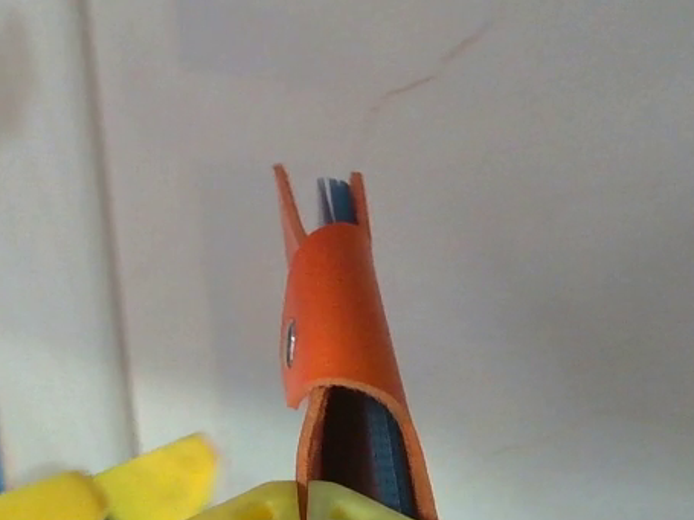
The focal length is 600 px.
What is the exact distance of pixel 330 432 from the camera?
10.4 centimetres

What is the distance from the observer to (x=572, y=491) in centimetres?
22.7

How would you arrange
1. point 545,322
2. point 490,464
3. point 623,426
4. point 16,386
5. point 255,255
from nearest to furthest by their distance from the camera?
point 623,426, point 545,322, point 490,464, point 255,255, point 16,386

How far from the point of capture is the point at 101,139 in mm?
613

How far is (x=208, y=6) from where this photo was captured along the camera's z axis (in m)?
0.412

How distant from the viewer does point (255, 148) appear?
0.379m

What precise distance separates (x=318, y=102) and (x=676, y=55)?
0.587 feet

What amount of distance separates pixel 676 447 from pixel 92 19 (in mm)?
627

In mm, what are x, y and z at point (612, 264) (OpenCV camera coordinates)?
(90, 2, 212)

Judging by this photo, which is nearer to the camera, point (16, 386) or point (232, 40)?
point (232, 40)

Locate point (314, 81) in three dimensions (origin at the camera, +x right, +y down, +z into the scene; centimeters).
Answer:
(-1.8, -9.6, 32.9)

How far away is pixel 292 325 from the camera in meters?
0.112

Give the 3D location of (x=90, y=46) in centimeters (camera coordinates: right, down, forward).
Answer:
(-26.8, -22.4, 61.9)

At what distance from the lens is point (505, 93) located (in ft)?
0.784

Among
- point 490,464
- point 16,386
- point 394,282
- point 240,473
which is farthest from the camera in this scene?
point 16,386

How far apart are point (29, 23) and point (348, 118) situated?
19.53 inches

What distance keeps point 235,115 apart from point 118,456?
0.436 metres

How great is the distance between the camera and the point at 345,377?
9.2 centimetres

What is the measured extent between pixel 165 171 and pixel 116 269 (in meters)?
0.172

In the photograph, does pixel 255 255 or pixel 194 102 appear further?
pixel 194 102

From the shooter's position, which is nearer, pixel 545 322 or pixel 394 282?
pixel 545 322

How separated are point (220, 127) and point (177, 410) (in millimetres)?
254

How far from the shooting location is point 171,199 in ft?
1.596
